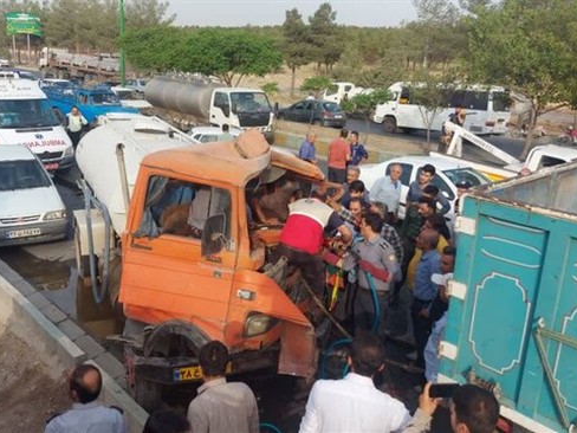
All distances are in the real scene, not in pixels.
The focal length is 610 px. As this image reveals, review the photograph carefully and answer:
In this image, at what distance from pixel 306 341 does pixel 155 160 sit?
208cm

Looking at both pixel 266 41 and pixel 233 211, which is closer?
pixel 233 211

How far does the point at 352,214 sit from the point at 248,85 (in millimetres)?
42054

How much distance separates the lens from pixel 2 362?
6.90 meters

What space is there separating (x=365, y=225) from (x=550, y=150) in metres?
7.28

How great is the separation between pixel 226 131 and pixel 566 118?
26.9 metres

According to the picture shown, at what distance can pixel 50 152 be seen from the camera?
573 inches

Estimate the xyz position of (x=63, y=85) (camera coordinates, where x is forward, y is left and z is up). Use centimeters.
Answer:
(2518, 943, 547)

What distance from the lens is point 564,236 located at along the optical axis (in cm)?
352

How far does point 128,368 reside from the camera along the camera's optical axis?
5.66m

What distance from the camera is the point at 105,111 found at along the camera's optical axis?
69.4 ft

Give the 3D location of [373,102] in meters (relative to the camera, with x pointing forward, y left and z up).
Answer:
(27.18, -3.74, 5.05)

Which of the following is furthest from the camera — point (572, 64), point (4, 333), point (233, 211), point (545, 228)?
point (572, 64)

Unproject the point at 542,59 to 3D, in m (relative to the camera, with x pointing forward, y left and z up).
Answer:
(16.59, -6.77, 4.19)

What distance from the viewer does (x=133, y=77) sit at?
4506 centimetres

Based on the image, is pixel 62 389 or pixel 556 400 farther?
pixel 62 389

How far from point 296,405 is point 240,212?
2.12 m

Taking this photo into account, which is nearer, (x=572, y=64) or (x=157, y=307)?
(x=157, y=307)

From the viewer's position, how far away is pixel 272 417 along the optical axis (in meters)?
5.76

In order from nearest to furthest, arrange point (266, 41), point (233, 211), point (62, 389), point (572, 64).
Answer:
point (233, 211)
point (62, 389)
point (572, 64)
point (266, 41)

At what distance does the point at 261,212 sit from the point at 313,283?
0.99 metres

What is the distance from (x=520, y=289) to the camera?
12.3ft

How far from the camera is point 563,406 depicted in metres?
3.65
